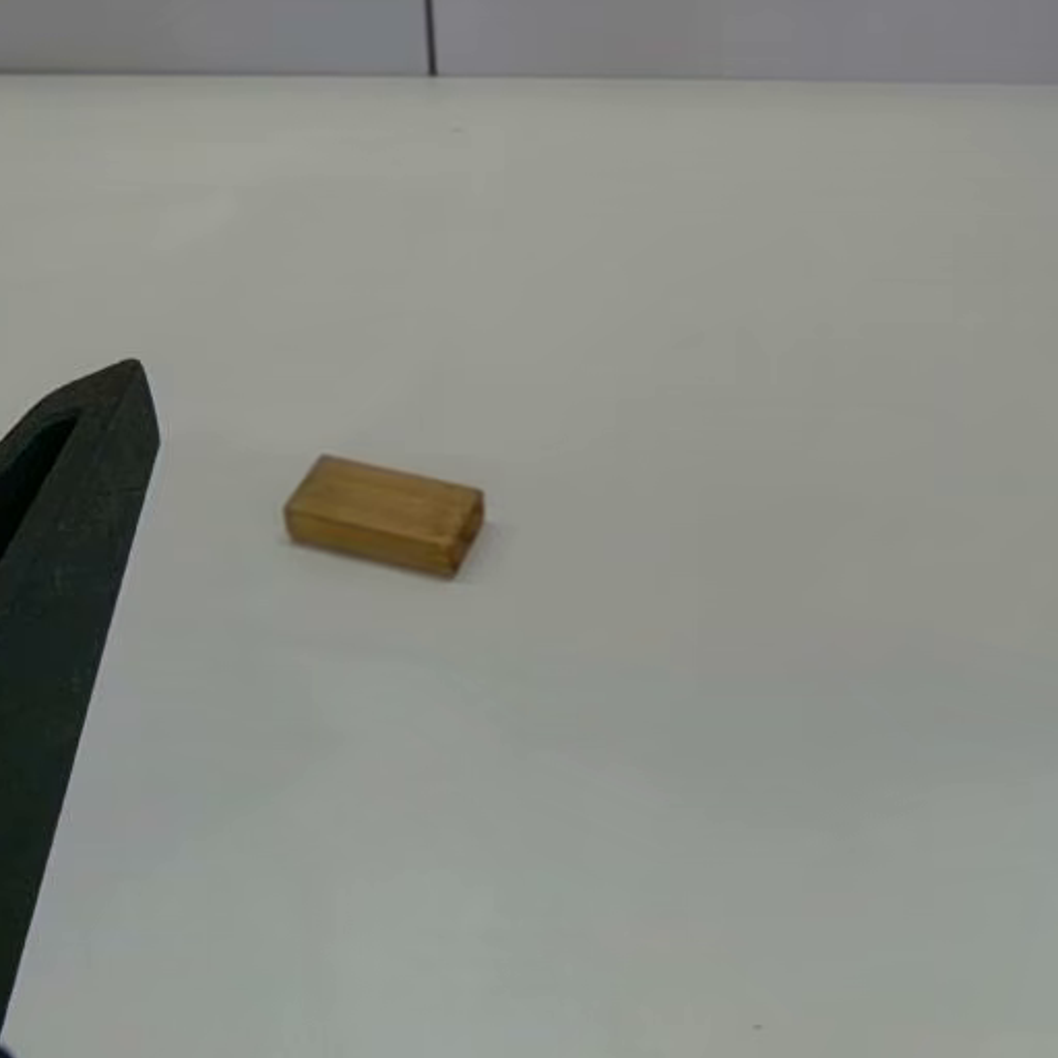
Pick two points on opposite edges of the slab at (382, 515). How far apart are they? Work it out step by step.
True size ≈ 5.9 cm
Edge pixels: (290, 495), (476, 537)
Apparent size = √((476 - 290)² + (537 - 495)²) = 191 px
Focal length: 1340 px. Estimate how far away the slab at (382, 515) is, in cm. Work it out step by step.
Depth = focal length × true size / apparent size = 1340 × 5.9 / 191 = 41.4 cm
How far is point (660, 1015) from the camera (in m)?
0.29
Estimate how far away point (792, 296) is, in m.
0.52
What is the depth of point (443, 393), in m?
0.47
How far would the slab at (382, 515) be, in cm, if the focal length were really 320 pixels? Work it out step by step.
Depth = focal length × true size / apparent size = 320 × 5.9 / 191 = 9.9 cm
